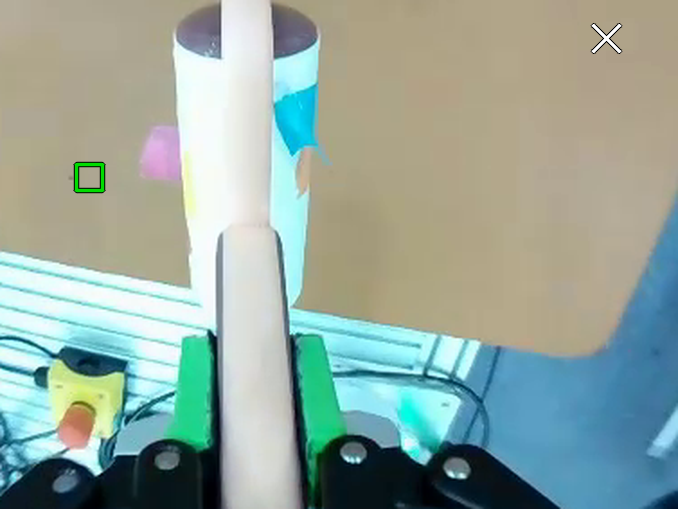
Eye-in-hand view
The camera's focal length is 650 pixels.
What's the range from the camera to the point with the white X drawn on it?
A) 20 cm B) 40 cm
B)
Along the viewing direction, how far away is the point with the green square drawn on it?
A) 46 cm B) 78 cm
A)
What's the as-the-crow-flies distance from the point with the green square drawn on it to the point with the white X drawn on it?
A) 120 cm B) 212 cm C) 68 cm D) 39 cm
D)
